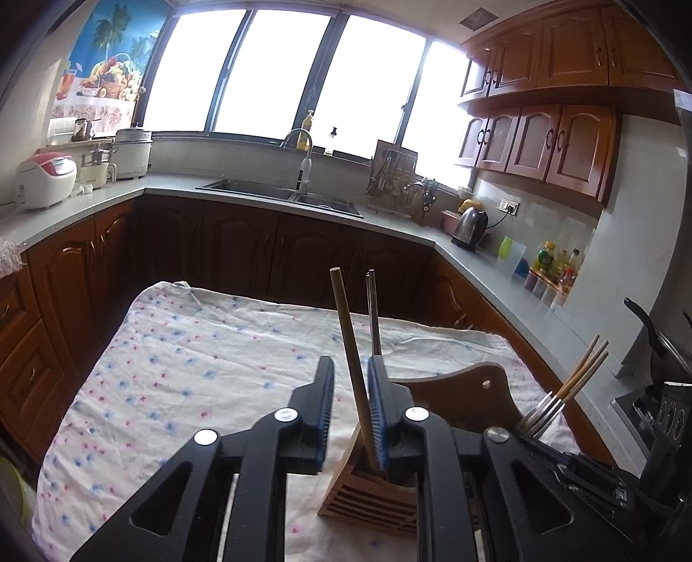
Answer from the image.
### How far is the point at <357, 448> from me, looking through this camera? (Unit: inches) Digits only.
5.5

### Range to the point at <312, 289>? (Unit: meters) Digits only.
1.264

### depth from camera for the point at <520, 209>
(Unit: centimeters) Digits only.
129.0

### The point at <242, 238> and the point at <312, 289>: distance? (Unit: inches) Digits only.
16.1

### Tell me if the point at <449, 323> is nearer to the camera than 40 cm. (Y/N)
N

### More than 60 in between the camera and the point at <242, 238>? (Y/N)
N

